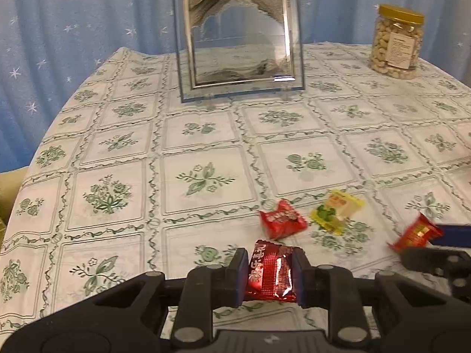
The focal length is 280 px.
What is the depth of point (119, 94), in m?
0.386
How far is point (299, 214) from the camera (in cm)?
22.6
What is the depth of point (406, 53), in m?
0.442
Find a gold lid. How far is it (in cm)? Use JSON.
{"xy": [410, 17], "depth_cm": 40.1}
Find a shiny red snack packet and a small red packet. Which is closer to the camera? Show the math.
Shiny red snack packet: pixel (281, 222), depth ≈ 21.4 cm
Small red packet: pixel (270, 280), depth ≈ 13.9 cm
Comparison: 13.9 < 21.4
Closer to the camera: small red packet
